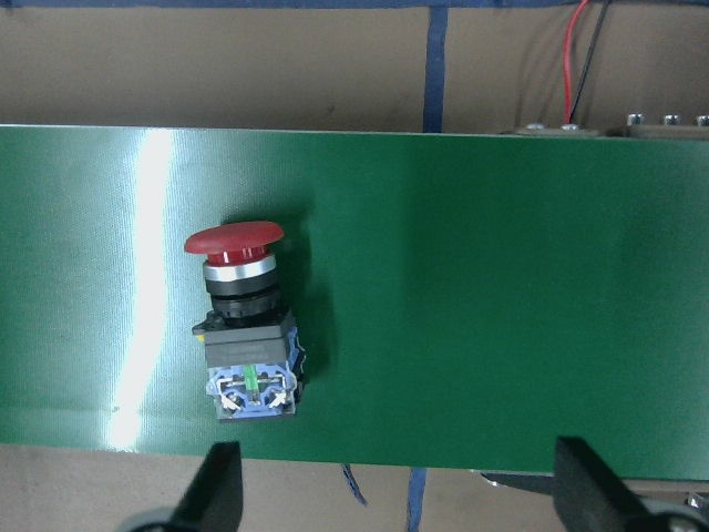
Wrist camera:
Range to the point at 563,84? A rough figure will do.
About 27 centimetres from the camera.
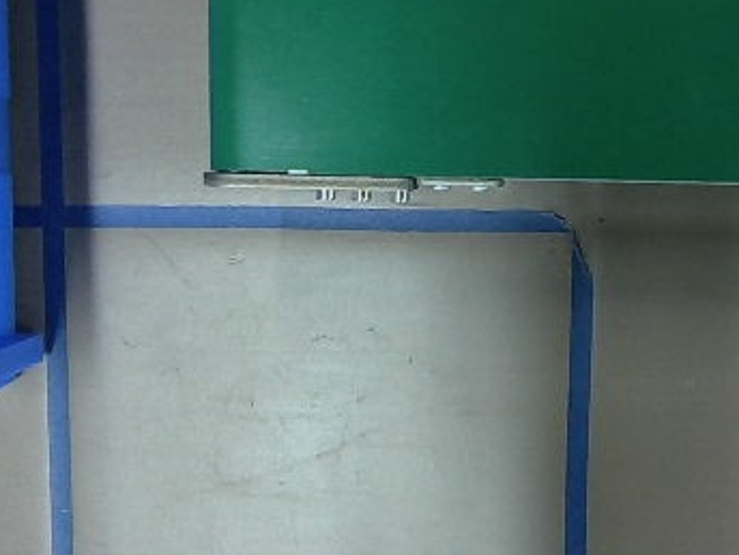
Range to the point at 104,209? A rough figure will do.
About 47 centimetres from the camera.
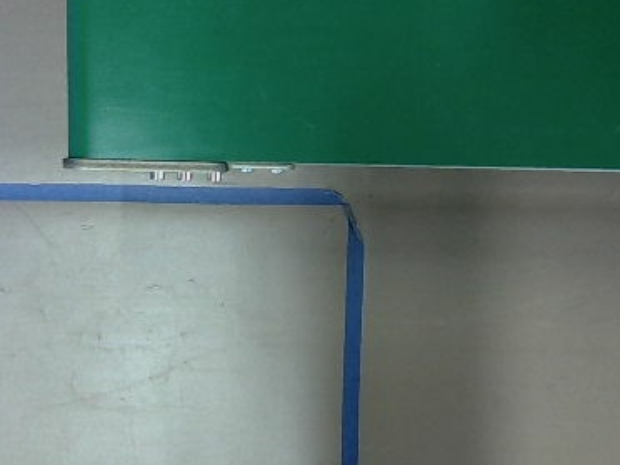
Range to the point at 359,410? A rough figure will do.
About 47 centimetres from the camera.
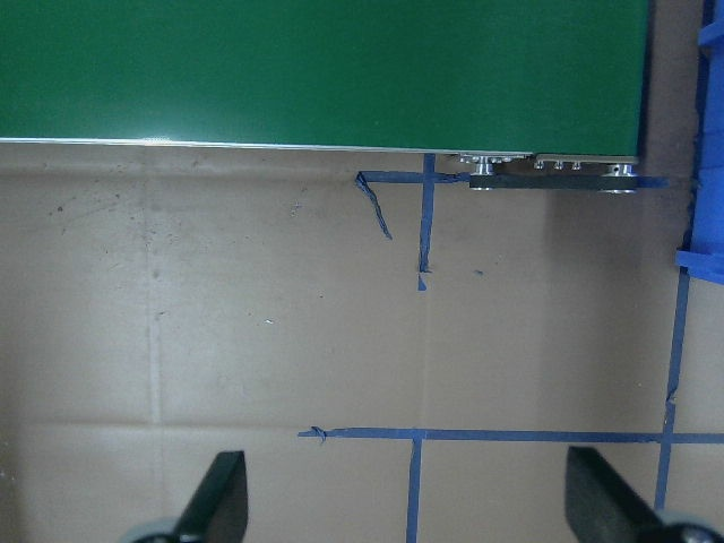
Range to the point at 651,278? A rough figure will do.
About 48 centimetres from the camera.
